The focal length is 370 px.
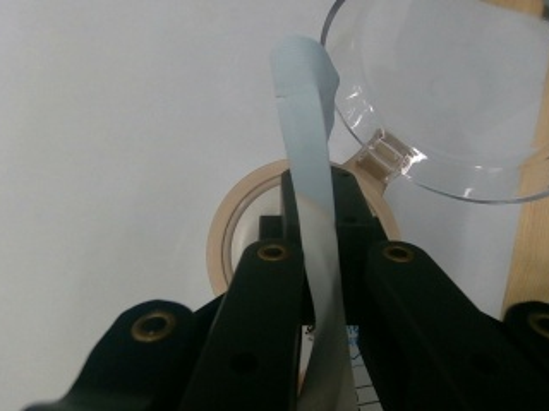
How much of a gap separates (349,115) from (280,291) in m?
0.084

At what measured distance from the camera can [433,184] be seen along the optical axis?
0.131 meters

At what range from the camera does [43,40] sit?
264 mm

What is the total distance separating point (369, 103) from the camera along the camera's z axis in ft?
0.435

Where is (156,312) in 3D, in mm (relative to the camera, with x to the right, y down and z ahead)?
(-21, 19, 67)

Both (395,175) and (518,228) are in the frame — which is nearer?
(395,175)

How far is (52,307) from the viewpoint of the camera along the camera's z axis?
0.783 ft

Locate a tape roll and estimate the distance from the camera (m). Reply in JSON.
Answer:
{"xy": [227, 232], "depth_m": 0.152}

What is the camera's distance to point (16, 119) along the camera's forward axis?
0.256 meters

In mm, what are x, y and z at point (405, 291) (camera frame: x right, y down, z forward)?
(24, 16, 66)

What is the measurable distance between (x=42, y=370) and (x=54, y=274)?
5.8cm

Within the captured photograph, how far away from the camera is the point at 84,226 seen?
0.246m

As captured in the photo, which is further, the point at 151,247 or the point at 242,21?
the point at 242,21

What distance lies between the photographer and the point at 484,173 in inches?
4.78

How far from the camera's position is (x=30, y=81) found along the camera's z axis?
25.9 centimetres

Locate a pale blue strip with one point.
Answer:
[309, 172]

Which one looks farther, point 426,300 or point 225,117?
point 225,117

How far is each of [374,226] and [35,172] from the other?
24.4cm

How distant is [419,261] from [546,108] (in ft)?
0.870

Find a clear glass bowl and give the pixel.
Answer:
(476, 95)
